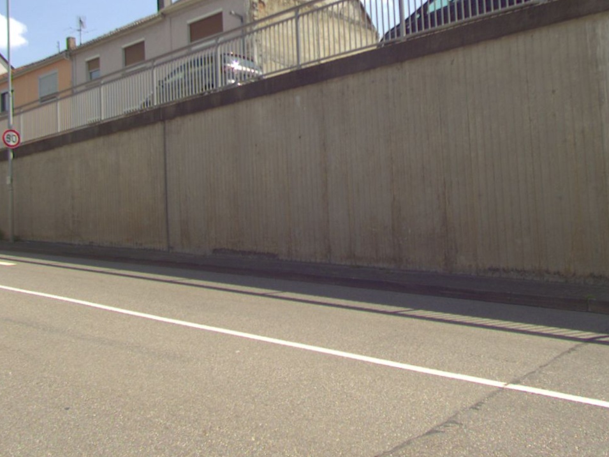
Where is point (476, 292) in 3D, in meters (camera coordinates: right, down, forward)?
(2.42, 0.87, 9.06)

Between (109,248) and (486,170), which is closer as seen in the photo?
(486,170)

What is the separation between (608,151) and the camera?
8.74m

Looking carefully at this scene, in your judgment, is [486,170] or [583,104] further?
[486,170]

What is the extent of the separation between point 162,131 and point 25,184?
284 inches

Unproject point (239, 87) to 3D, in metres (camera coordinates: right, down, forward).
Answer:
(-1.41, -2.98, 13.60)

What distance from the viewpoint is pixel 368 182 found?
11386 mm

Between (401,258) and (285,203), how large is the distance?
287cm

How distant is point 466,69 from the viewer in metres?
10.1

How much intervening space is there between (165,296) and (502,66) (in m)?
6.32

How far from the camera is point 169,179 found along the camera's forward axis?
15.2m

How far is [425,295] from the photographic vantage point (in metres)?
9.50

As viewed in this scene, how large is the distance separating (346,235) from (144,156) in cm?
661

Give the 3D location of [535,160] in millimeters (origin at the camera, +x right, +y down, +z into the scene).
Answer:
(3434, -985, 9394)

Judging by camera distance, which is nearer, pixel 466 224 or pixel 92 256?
pixel 466 224

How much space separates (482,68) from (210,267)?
6620 millimetres

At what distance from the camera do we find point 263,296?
10.0 m

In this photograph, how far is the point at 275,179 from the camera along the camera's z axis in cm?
1295

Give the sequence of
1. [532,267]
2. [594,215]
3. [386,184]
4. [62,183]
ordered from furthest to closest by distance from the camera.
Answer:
[62,183]
[386,184]
[532,267]
[594,215]

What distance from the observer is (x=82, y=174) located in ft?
58.6

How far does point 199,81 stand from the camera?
14.4 metres

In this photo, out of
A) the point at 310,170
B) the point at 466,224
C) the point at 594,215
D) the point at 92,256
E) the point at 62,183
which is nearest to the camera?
the point at 594,215

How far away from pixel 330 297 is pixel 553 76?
181 inches
